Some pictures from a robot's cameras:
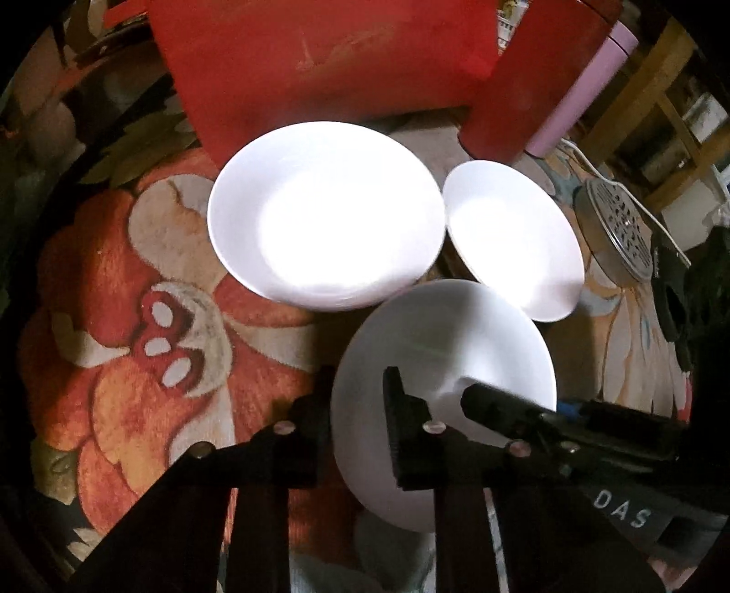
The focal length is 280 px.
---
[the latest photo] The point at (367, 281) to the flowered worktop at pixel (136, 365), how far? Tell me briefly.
0.147m or so.
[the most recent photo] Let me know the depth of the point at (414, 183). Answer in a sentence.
I'd estimate 0.137m.
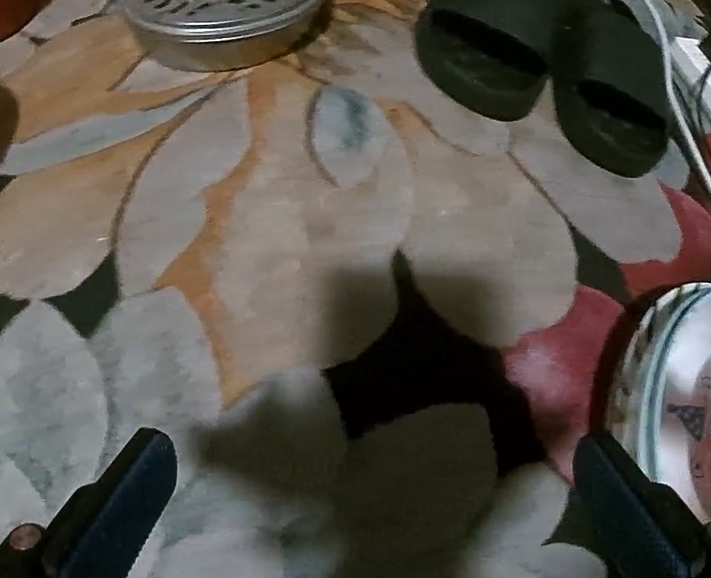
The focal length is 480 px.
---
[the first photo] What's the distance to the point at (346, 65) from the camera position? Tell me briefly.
Roughly 0.128m.
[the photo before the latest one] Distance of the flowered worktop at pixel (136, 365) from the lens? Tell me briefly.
0.124m or so.
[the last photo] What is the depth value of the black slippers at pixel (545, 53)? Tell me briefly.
0.270m from the camera.
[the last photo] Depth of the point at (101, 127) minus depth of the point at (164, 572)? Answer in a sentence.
It's 0.067m farther away.
